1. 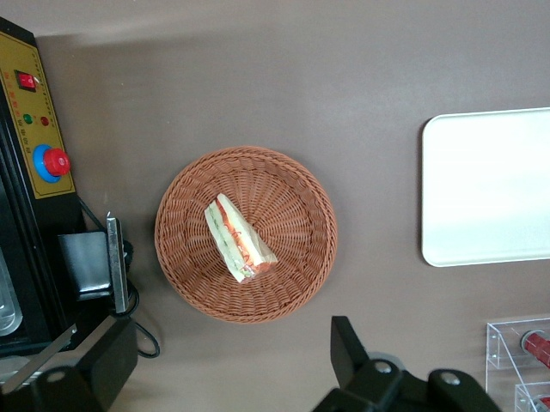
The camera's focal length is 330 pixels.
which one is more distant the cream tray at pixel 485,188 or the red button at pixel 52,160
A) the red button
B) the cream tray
B
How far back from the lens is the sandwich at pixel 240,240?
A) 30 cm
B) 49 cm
B
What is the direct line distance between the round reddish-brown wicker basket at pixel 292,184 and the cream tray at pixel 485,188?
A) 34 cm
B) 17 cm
A
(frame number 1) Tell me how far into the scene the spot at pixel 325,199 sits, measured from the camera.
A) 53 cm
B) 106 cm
A
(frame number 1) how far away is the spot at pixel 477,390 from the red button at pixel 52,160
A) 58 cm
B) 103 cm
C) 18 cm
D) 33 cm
A
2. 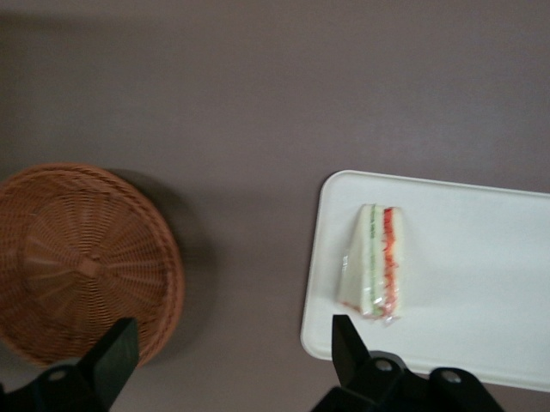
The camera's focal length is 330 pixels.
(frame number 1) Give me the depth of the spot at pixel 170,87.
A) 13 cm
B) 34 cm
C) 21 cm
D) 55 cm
D
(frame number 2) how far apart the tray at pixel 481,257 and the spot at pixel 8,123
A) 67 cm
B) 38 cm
A
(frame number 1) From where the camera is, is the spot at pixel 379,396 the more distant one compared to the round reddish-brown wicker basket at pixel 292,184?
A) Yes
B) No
B
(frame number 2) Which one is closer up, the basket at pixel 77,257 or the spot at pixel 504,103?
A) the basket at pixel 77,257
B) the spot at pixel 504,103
B
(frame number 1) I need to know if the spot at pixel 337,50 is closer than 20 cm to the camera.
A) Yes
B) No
B
